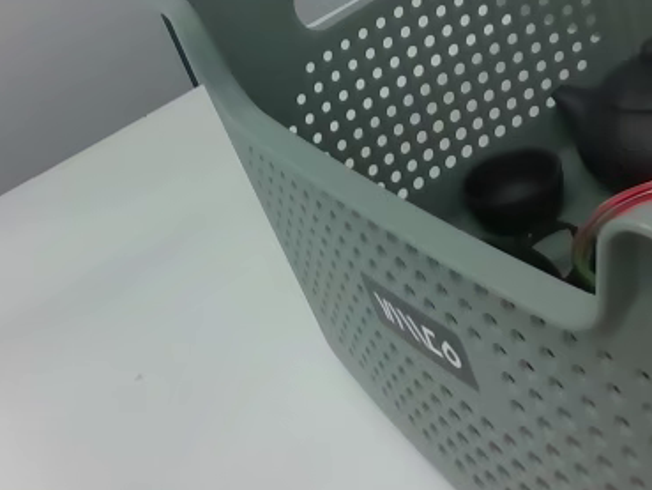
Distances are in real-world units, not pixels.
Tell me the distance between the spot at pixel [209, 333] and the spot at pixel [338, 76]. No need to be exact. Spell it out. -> fifteen centimetres
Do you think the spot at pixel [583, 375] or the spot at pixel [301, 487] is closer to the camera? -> the spot at pixel [583, 375]
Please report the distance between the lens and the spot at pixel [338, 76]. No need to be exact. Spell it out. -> forty-eight centimetres
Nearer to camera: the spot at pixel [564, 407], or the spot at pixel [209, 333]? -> the spot at pixel [564, 407]
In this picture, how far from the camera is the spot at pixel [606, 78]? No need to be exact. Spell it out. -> fifty centimetres
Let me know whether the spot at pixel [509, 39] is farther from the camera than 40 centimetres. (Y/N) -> Y
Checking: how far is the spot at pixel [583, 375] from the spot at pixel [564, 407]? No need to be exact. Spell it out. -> two centimetres
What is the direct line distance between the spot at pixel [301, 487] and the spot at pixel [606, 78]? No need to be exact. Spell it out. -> twenty-three centimetres
